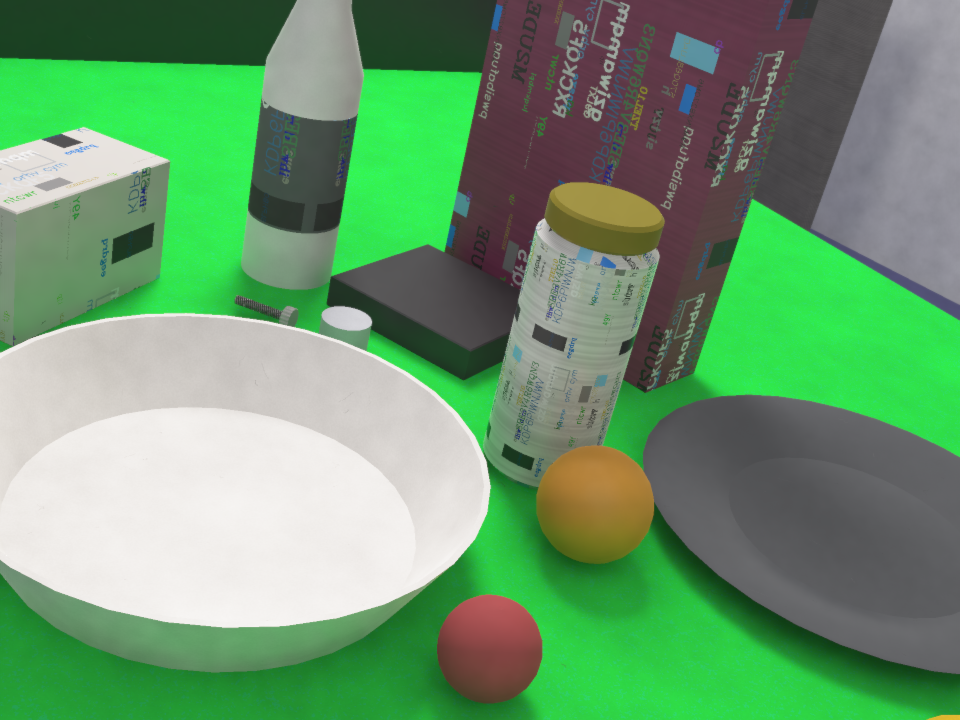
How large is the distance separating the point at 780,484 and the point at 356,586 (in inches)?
10.77

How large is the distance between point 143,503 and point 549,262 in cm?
22.0

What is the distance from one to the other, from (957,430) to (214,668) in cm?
54.0

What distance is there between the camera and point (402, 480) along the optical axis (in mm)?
604

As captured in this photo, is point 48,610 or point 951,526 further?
point 951,526

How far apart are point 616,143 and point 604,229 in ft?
0.599

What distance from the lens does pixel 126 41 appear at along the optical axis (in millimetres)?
1110

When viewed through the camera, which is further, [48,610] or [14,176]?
[14,176]

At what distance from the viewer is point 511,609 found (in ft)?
1.578

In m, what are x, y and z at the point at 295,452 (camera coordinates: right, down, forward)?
(-0.094, 0.047, 0.614)

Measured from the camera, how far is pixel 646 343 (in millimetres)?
748

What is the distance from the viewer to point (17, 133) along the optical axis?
916 millimetres

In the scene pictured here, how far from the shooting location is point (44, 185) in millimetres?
652

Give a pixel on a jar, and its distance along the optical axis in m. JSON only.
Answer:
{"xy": [572, 327], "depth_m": 0.585}

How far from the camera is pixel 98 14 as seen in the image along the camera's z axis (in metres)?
1.084

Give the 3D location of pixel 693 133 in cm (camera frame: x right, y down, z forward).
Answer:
(12.2, -13.0, 69.2)

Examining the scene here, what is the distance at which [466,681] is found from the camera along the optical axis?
1.550 feet

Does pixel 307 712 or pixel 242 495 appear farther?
pixel 242 495
